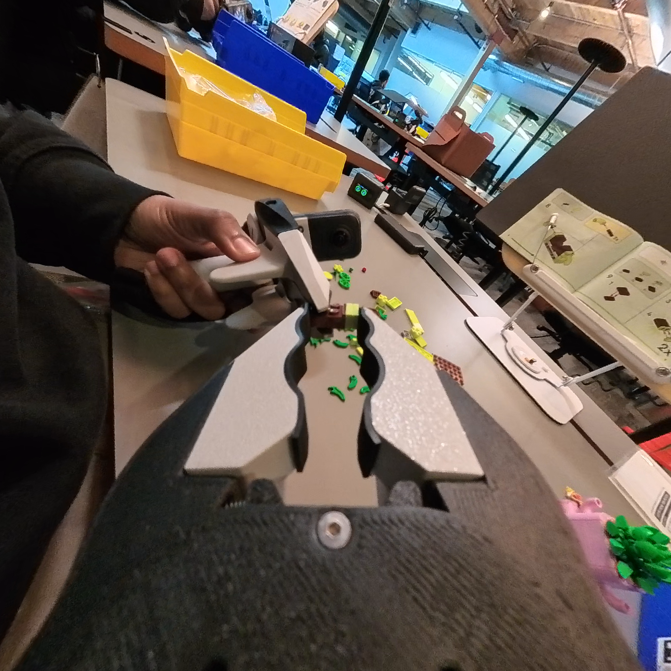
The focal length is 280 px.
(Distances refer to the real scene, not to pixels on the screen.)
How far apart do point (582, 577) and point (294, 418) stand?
0.205 ft

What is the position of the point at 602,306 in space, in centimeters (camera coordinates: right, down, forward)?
(36.0, -3.9, 37.9)

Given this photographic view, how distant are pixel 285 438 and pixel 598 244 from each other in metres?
0.52

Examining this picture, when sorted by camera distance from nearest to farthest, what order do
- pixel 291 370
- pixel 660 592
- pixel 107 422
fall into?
1. pixel 291 370
2. pixel 107 422
3. pixel 660 592

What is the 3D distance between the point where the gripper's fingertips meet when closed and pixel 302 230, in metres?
0.14

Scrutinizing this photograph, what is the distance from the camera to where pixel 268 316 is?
177 mm

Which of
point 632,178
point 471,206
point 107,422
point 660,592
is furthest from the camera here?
point 471,206

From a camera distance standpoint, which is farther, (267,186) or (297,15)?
(297,15)

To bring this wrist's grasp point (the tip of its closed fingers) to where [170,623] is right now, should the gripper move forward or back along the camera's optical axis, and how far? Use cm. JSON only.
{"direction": "back", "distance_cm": 11.3}

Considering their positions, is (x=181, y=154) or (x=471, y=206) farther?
(x=471, y=206)

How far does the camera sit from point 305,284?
0.14 metres

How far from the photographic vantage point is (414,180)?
2.51m

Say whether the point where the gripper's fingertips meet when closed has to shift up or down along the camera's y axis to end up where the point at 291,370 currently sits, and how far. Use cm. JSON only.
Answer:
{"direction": "down", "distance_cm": 2.6}

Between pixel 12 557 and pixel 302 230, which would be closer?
pixel 12 557

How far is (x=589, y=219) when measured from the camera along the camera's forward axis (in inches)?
15.95

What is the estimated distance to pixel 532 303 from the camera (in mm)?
3518

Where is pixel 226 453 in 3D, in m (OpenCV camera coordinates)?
(-0.026, 0.028, 0.067)

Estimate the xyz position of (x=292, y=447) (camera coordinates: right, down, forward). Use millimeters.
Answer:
(-11, 28, 70)

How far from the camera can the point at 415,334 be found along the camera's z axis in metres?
0.40

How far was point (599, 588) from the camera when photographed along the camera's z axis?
0.748ft

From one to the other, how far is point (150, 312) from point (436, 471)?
0.24 meters

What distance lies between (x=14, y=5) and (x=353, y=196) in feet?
2.59

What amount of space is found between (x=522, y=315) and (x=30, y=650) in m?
3.82

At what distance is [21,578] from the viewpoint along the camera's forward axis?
0.11 m

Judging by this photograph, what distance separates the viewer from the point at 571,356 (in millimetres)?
2671

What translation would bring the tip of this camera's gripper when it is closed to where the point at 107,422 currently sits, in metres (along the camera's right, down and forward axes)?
(-0.141, 0.068, 0.022)

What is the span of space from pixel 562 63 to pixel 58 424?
778.6 centimetres
